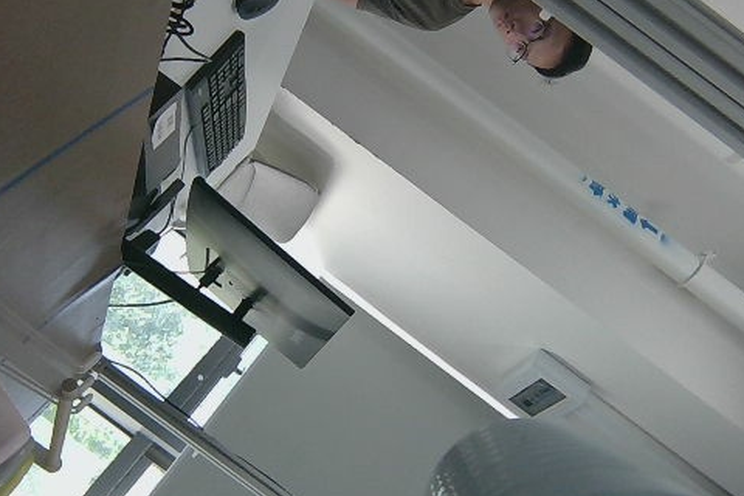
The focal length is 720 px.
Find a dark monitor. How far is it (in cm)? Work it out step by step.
Location: (233, 258)
Edges: (186, 218), (327, 340)
Apparent size = sqrt((327 - 186)**2 + (340 - 218)**2) = 186 px
Actual size ~ 31.1 cm
Depth = focal length * actual size / apparent size = 720 * 31.1 / 186 = 120.4 cm
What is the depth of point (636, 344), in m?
2.462
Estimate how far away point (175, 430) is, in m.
1.376
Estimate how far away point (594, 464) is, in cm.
18.1
